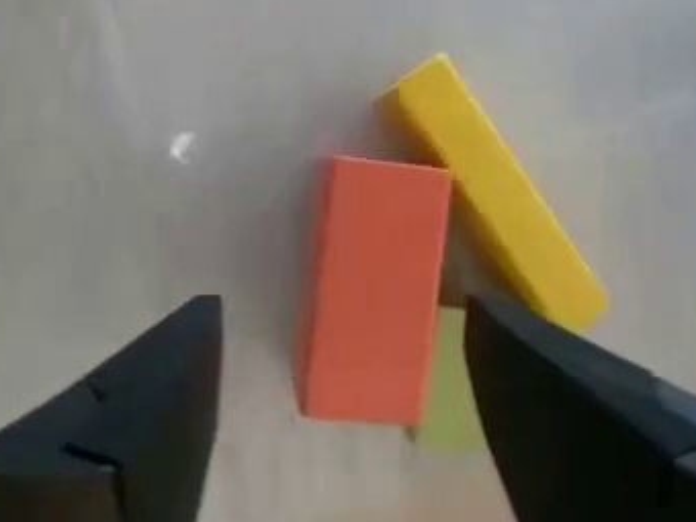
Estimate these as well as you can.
### If the image were rotated by four quarter turns, would the yellow block near 496,218 sit on the right or left?
right

### Wedging a spacer between the red block near 371,287 and the yellow block near 496,218, should it be placed just left or right of the yellow block near 496,218 in the image?
left

